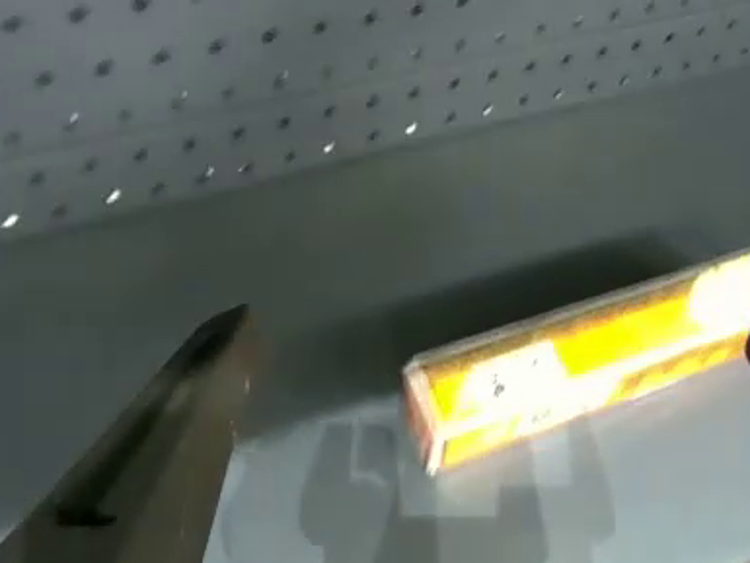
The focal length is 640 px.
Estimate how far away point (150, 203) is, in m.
0.354
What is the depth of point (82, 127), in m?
0.309
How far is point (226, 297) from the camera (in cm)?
33.3
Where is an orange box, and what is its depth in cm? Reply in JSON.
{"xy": [597, 373], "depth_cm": 27.3}
